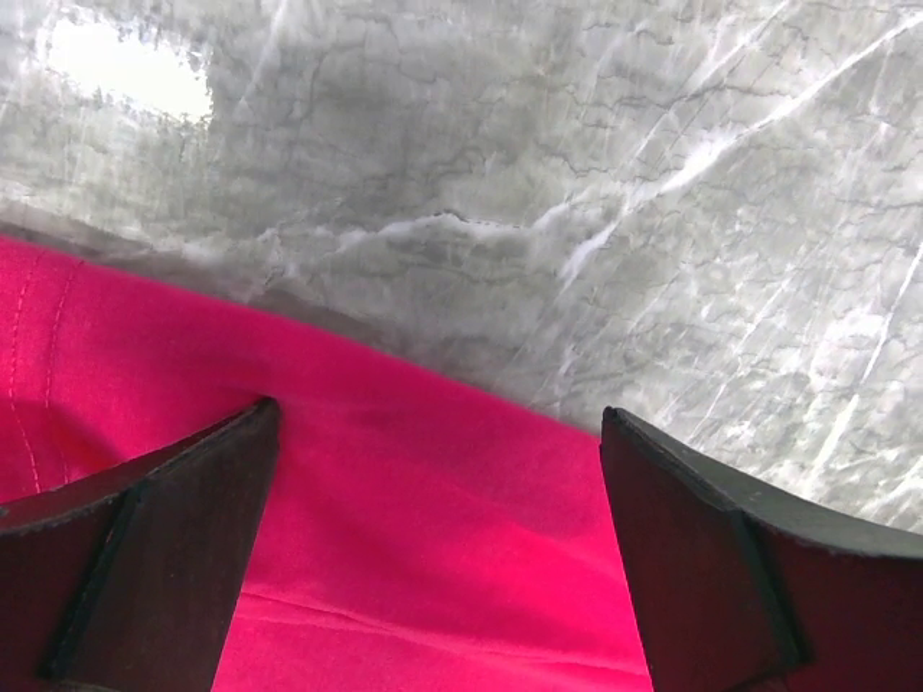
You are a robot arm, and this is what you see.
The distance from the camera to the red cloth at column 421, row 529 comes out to 17.2 cm.
